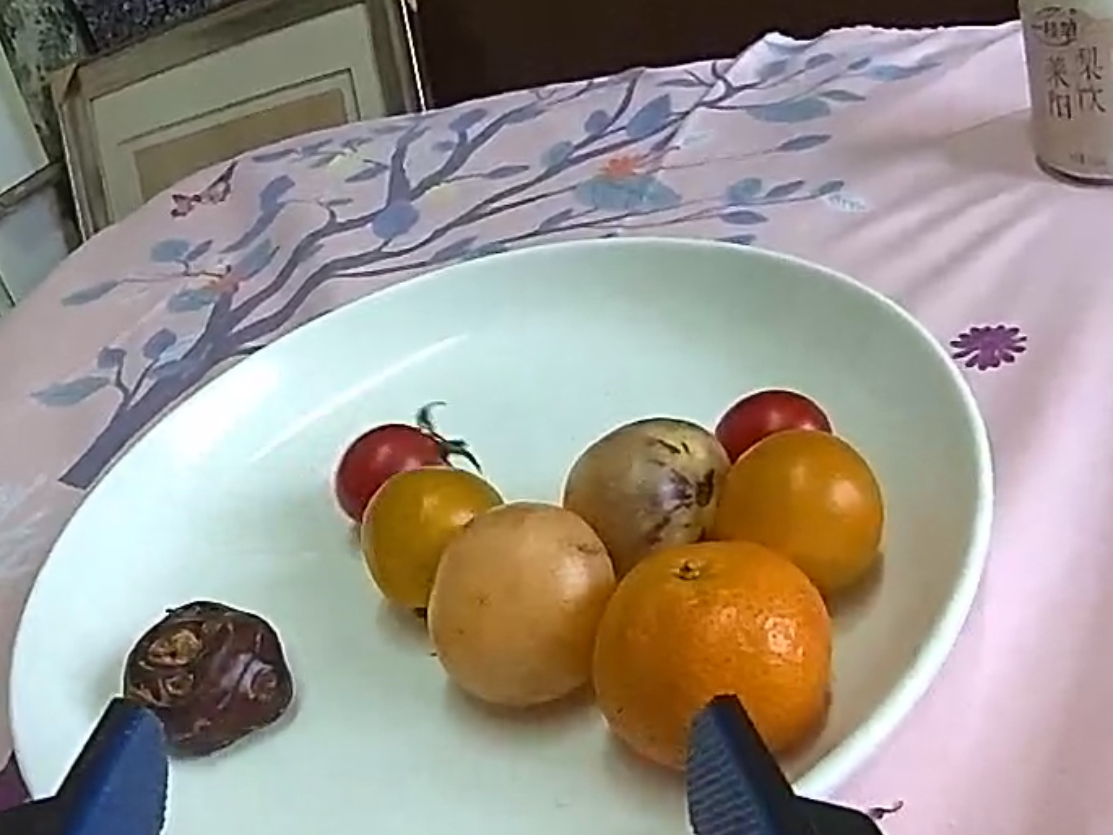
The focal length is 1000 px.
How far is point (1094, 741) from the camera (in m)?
0.161
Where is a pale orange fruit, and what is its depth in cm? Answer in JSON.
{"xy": [519, 605], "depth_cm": 20.5}
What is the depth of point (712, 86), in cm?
53.5
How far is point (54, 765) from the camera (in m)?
0.218
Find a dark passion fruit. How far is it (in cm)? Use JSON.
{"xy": [210, 658], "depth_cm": 23.7}
